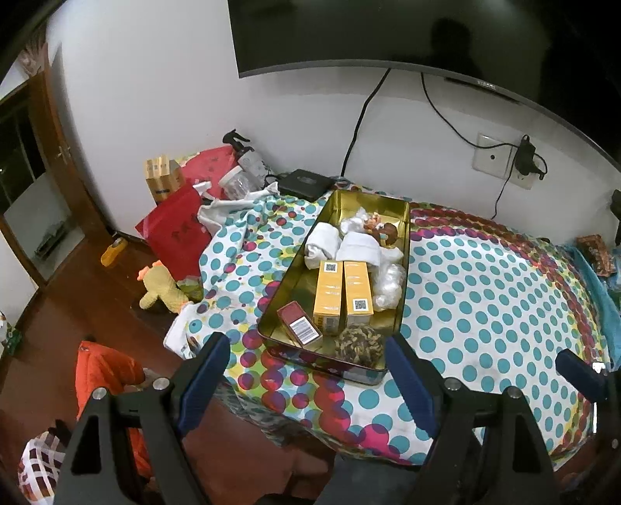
Input: For this image, determine the depth of the spot at pixel (153, 398). Roughly is fine.
Output: About 6 cm.
Input: For this image, determine the depth of the spot at pixel (361, 145). Roughly is fine.
Output: About 49 cm.
Input: For this image, determine the depth of the spot at pixel (223, 224). Roughly is fine.
Output: About 50 cm.
